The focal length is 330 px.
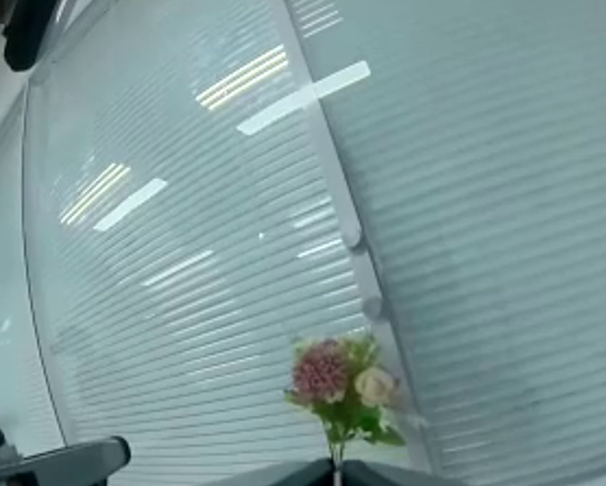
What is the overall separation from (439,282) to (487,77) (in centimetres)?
32.8

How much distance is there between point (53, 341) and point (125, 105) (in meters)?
0.712

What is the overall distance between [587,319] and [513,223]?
173 mm

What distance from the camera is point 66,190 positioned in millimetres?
887

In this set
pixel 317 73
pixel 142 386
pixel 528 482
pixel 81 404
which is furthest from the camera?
pixel 81 404

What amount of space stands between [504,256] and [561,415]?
250 millimetres

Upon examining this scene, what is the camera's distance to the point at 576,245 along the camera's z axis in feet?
1.201

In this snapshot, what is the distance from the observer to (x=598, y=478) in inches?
11.26

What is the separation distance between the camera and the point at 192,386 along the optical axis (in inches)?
23.93

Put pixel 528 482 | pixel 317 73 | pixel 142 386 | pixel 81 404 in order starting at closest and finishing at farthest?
pixel 528 482 < pixel 317 73 < pixel 142 386 < pixel 81 404

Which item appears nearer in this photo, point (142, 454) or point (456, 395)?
point (456, 395)

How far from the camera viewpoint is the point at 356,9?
55.3 cm

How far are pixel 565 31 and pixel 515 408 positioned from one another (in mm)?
596

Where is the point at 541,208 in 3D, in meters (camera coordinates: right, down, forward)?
(0.330, -0.059, 0.393)

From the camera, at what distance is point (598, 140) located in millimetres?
364

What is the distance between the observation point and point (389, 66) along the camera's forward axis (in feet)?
1.686

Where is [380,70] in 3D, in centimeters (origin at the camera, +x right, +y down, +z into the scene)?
(12.3, -29.1, 52.0)

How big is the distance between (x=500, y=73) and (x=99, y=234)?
916 millimetres

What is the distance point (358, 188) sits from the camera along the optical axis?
0.513 m

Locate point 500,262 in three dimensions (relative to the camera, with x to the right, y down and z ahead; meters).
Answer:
(0.275, 0.021, 0.411)

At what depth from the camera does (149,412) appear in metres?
0.655

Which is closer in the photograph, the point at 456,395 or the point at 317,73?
the point at 456,395

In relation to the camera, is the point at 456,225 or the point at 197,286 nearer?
the point at 456,225
